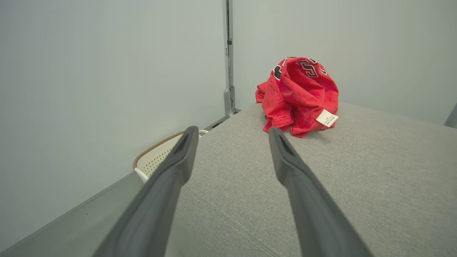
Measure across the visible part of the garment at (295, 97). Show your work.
Physical span ≈ 16.7 cm
Edge pixels: (294, 136), (298, 57)
Span in pixels = √((298 − 294)² + (136 − 57)²) = 79 px
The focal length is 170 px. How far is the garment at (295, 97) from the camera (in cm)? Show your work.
Depth = focal length × physical span ÷ span in pixels = 170 × 16.7 ÷ 79 = 35.9 cm
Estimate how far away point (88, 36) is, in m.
0.452
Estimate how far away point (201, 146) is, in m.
0.373
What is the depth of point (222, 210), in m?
0.255
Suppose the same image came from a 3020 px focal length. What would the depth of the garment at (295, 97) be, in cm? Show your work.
Depth = focal length × physical span ÷ span in pixels = 3020 × 16.7 ÷ 79 = 638.4 cm
